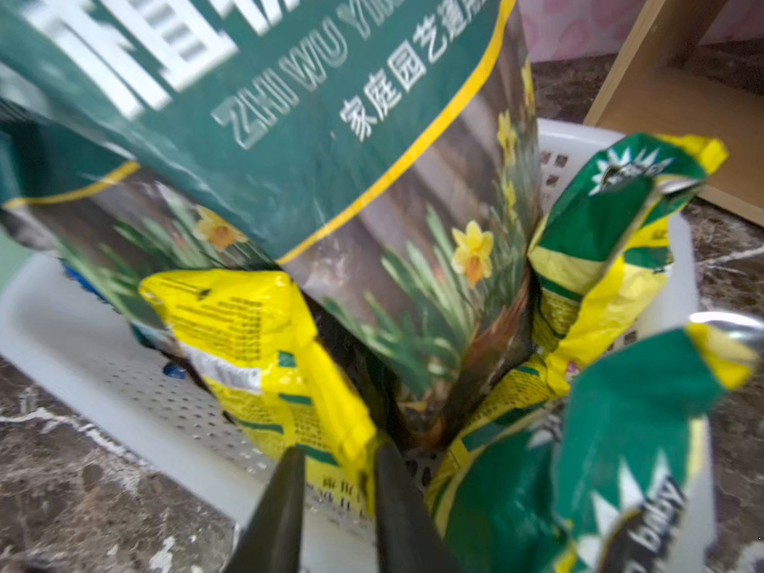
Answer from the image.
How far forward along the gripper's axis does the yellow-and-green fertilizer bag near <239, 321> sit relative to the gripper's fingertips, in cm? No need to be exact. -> 2cm
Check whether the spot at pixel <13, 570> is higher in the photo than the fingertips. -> no
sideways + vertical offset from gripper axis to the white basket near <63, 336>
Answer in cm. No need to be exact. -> 16cm to the left and 3cm down
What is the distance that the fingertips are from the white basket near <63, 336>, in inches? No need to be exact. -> 8in
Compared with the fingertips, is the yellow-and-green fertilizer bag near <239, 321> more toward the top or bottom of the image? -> top
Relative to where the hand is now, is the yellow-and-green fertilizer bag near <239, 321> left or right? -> left
